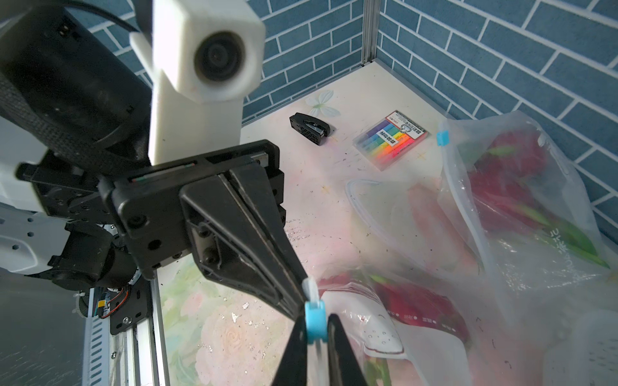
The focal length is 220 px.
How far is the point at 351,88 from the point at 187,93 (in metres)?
0.606

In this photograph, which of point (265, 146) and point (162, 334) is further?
point (162, 334)

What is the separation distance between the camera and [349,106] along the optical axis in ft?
1.892

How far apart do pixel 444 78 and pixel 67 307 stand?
912 mm

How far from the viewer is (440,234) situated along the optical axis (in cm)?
39.6

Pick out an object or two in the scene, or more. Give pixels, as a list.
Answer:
- blue slider (314,322)

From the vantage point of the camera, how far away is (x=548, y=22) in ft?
1.006

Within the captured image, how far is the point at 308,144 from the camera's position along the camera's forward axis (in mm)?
535

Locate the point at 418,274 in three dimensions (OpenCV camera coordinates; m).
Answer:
(0.182, 0.119, 0.371)

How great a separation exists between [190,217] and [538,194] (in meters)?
0.398

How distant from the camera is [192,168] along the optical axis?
0.114m

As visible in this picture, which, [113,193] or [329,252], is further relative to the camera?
[329,252]

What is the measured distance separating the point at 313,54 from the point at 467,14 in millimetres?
365

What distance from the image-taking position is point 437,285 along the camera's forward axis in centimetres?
35.9

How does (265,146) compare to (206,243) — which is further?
(265,146)

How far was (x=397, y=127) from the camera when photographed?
50.5cm

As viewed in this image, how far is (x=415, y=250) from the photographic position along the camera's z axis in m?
0.390

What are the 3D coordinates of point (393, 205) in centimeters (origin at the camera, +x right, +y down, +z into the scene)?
(16.2, 1.0, 43.5)
